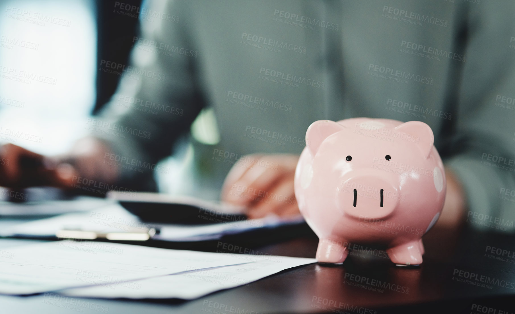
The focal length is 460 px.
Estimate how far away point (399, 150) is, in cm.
31.9
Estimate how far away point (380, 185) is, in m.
0.307
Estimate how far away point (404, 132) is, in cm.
33.0
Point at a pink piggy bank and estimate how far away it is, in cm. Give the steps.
Location: (370, 186)
Endpoints: (298, 164), (441, 207)
Span in pixels = √((441 − 298)² + (207 − 164)²) = 149 px
Real span ≈ 10.5 cm
Depth = focal length × real span / span in pixels = 460 × 10.5 / 149 = 32.4 cm
